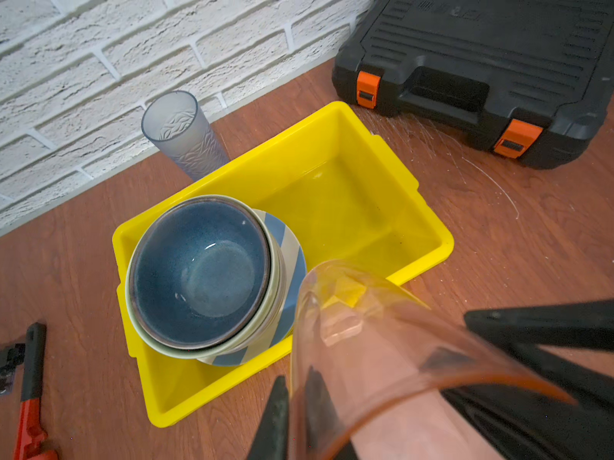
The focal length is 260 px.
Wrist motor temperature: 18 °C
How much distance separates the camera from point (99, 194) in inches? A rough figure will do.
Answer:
approx. 20in
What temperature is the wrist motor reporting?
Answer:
The wrist motor is reporting 18 °C.
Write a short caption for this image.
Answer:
Gripper holding a pink cup near a dish bin
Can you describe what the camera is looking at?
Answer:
A wood-look surface beside a white brick wall holds a yellow plastic bin with stacked bowls and a striped plate inside. A clear patterned tumbler and a black case with orange latches sit behind the bin, and a red and black tool lies to the left. In the foreground, a pinkish see-through cup is at the black gripper.
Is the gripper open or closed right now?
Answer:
It looks partly open, with its black fingers closed around a pinkish see-through cup.
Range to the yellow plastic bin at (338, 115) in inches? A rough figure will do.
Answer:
approx. 15in
